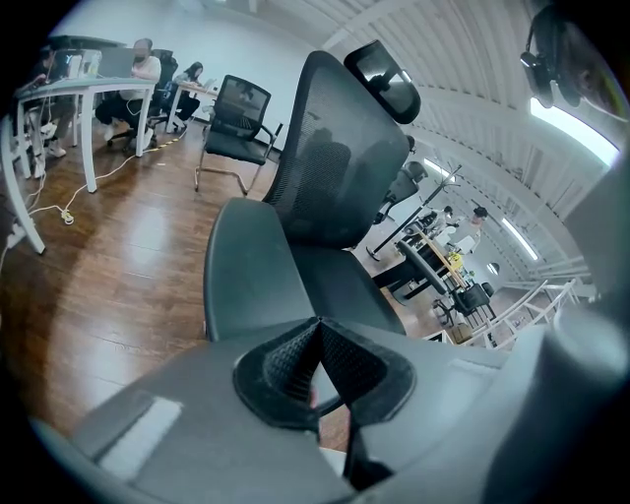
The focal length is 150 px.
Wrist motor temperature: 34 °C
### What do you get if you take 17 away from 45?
Taking 17 away from 45 leaves 28.

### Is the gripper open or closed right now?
The gripper looks closed, with the tips of its fingers meeting.

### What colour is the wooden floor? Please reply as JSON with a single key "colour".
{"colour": "brown"}

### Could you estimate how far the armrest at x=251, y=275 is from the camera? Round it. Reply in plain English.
In this image, the depth of the armrest at x=251, y=275 is roughly 11 cm.

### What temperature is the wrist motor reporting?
34 °C

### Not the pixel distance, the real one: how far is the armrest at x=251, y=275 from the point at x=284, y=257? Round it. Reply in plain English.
The 3D distance between the armrest at x=251, y=275 and the point at x=284, y=257 comes to 4 cm.

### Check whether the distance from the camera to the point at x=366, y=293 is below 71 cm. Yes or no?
Yes

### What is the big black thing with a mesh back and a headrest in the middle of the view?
It is an office chair.

